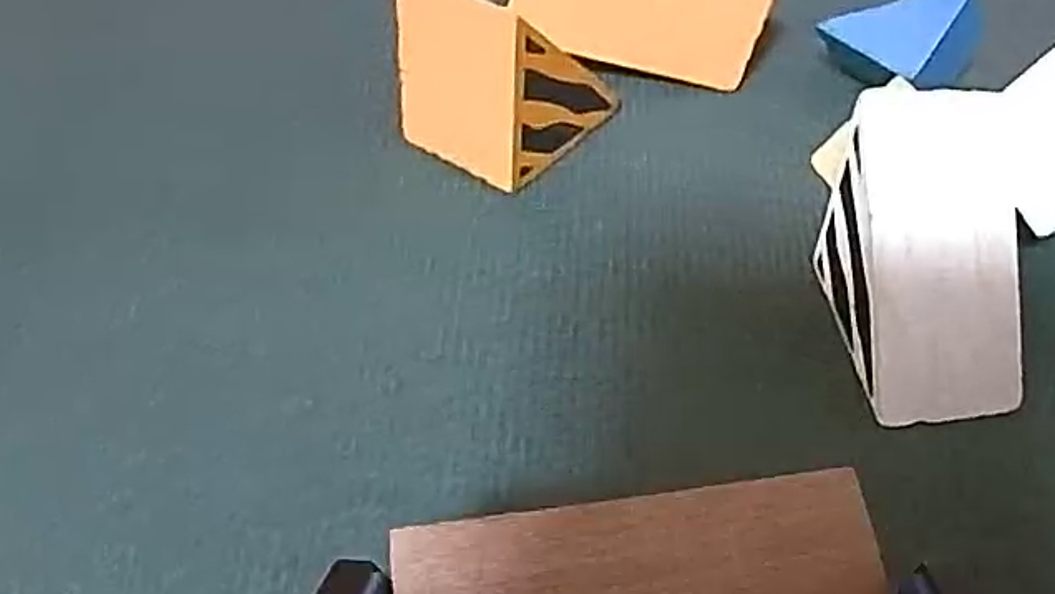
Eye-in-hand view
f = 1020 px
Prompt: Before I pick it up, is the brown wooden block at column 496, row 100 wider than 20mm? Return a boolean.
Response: True

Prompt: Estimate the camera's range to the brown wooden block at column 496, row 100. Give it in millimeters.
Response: 189mm

